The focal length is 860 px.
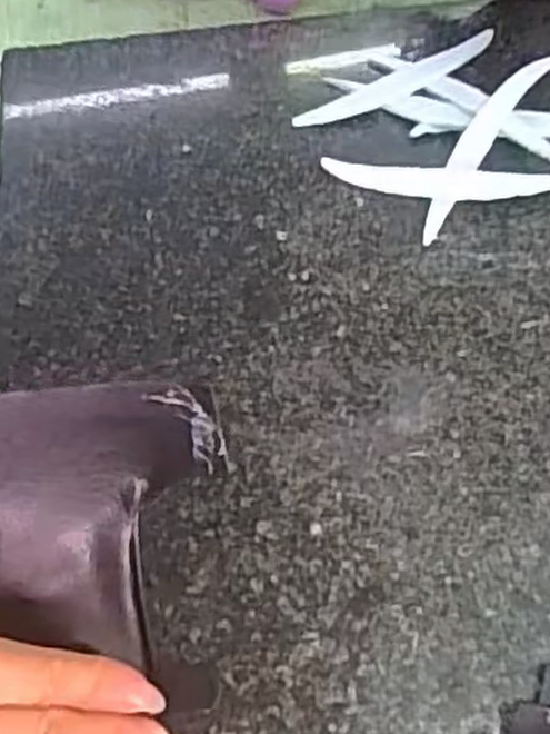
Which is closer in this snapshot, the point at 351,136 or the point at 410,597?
the point at 410,597

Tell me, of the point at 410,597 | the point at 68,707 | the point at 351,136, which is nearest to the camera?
the point at 68,707

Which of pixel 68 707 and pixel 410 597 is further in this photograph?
pixel 410 597

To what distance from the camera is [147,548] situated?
0.292 m

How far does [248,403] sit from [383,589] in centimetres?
7.7

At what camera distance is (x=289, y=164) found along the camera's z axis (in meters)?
0.335

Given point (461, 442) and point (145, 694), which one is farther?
point (461, 442)

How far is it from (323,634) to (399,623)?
0.079 ft

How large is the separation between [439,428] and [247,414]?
6.7 cm

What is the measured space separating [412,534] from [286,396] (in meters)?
0.064

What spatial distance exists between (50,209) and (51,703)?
0.178 m

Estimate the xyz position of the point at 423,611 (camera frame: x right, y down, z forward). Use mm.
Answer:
(48, 76, 278)

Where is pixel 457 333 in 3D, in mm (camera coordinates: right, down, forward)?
(67, -13, 306)

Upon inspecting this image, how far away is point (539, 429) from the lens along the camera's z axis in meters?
0.292

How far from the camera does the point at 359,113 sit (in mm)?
336

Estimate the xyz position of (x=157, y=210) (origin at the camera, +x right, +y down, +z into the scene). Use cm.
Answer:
(-4.5, -6.2, 33.2)

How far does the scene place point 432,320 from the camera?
12.13 inches

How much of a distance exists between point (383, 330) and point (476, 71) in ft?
0.398

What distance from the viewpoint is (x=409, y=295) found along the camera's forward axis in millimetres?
312

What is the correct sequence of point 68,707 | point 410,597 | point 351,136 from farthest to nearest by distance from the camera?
point 351,136 → point 410,597 → point 68,707

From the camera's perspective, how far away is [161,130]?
34.6 cm

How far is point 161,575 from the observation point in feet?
0.946

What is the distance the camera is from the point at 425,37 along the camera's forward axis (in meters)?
0.346
